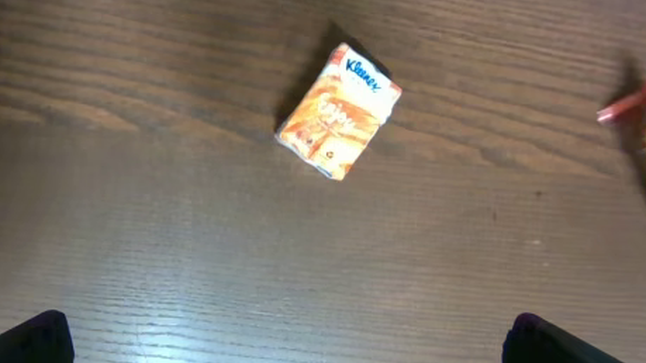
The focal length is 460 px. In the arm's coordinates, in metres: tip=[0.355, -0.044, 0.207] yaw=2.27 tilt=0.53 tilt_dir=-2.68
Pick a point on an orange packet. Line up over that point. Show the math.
Orange packet: pixel (339, 116)
Where the gripper would land: (240, 245)
Offset right in the picture ≈ 0.060 m
Offset up in the picture ≈ 0.084 m
Picture right, in the arm's axes = (cos(yaw), sin(yaw)) = (cos(2.27), sin(2.27)) = (-0.644, 0.765)
Picture up, in the arm's axes = (-sin(yaw), cos(yaw)) = (-0.765, -0.644)
Move = offset right · picture right + offset up · picture up = 0.060 · (-0.644, 0.765) + 0.084 · (-0.765, -0.644) = (-0.103, -0.008) m
New position = tip + move = (0.355, -0.044) + (-0.103, -0.008) = (0.252, -0.052) m
Distance to move = √((-0.103)² + (-0.008)²) = 0.103 m
Lined up before moving (within 0.02 m)? 0.103 ≥ 0.02, so no
